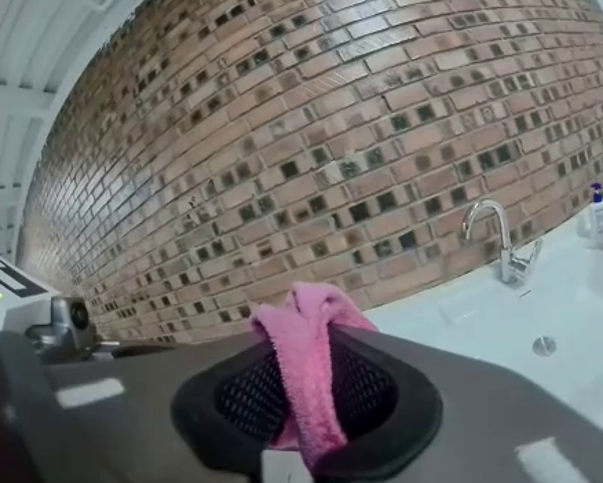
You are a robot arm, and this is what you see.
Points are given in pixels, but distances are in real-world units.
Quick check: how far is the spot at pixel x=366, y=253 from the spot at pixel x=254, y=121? About 19.3 in
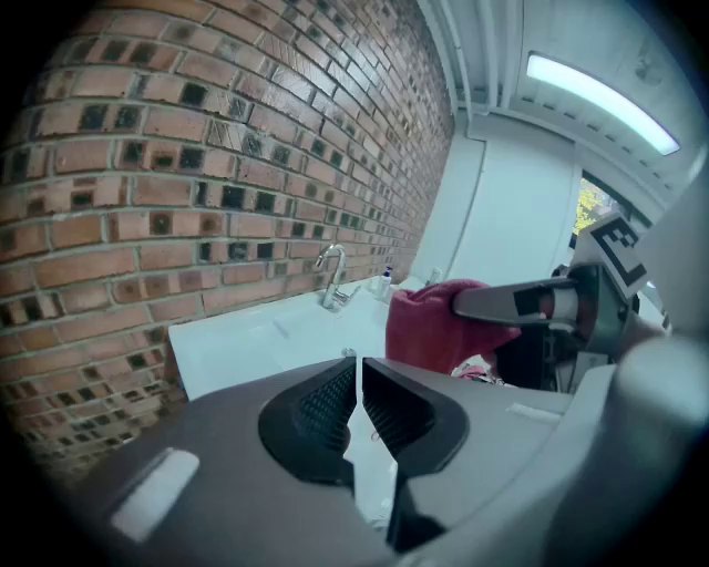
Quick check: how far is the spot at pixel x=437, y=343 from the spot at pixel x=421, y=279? About 66.7 in
